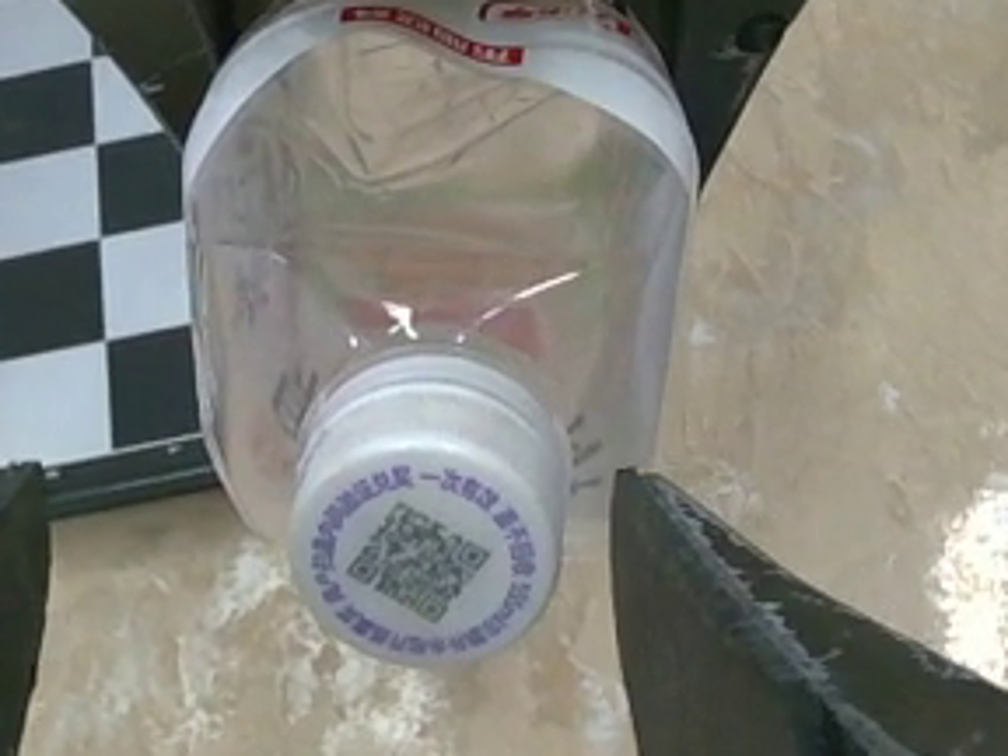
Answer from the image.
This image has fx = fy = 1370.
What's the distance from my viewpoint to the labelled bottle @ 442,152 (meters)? 0.181 m
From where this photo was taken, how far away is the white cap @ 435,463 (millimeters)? 139 mm
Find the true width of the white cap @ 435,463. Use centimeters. 2.8 cm
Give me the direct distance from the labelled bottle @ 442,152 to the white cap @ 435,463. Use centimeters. 5.5 cm
